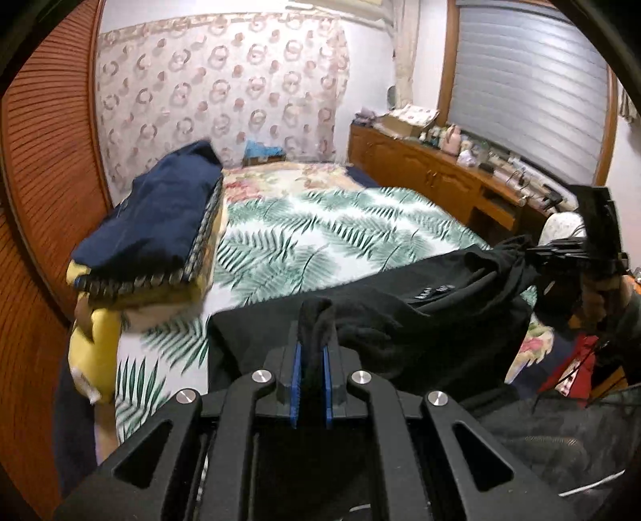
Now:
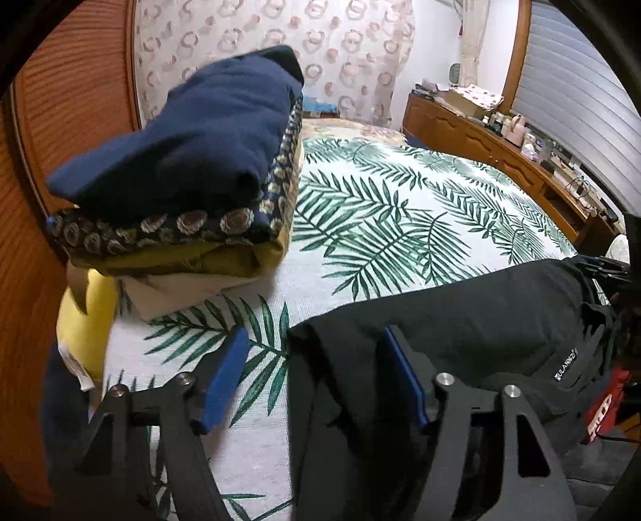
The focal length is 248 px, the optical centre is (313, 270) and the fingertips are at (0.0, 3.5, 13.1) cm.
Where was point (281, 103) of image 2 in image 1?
[196, 203]
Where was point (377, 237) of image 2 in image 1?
[266, 273]
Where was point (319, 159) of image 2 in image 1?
[238, 222]
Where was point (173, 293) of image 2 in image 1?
[152, 316]
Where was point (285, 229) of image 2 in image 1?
[202, 277]
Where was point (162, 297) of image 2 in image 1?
[146, 319]
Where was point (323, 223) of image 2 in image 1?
[234, 268]
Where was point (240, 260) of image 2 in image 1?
[184, 295]
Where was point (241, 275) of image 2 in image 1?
[186, 303]
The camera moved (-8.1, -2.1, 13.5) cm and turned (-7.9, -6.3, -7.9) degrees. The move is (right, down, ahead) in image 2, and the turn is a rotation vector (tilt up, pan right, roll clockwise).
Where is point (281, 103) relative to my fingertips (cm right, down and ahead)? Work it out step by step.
Match in image 1: (196, 203)
Lens distortion: too large to triangulate
Estimated depth ≈ 15.4 cm
Right of the camera ≈ -2.4 cm
Down from the camera ≈ -12.5 cm
From the fingertips = (right, down, depth) − fingertips = (-2.4, -12.5, 15.4) − (0.0, 3.5, 13.1) = (-2.4, -16.0, 2.3) cm
Would closing now pinch that exact spot? no
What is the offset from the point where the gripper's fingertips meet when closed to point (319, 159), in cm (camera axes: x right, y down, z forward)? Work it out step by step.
Match in image 1: (238, 222)
Lens distortion: too large to triangulate
Estimated depth ≈ 30.2 cm
Right of the camera ≈ 0.8 cm
Down from the camera ≈ -14.6 cm
From the fingertips = (right, down, depth) − fingertips = (0.8, -14.6, 30.2) − (0.0, 3.5, 13.1) = (0.8, -18.1, 17.1) cm
Would closing now pinch that exact spot? no
